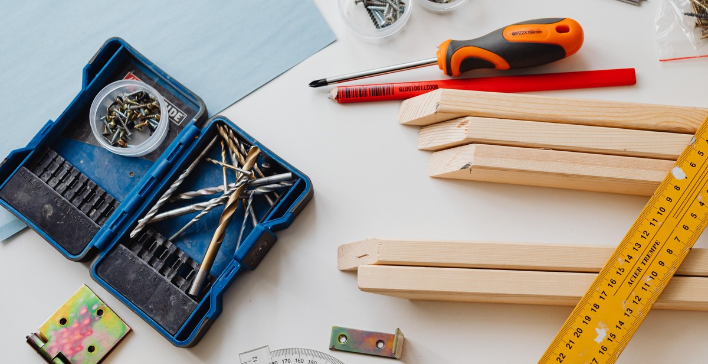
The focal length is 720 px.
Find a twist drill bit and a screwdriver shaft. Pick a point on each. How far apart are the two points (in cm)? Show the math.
Twist drill bit: pixel (220, 229), depth ≈ 51.6 cm
Screwdriver shaft: pixel (373, 72), depth ≈ 54.6 cm
Difference across the image ≈ 16.0 cm
Depth difference = 54.6 − 51.6 = 3.0 cm
Distance = √(difference across the image² + depth difference²) = √(16.0² + 3.0²) = 16.3 cm
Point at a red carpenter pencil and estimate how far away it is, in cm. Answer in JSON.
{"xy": [488, 85], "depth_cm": 54.0}
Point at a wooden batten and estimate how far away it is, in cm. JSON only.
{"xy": [551, 137], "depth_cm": 50.4}
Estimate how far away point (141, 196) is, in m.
0.528
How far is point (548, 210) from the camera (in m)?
0.533
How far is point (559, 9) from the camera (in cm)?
56.0
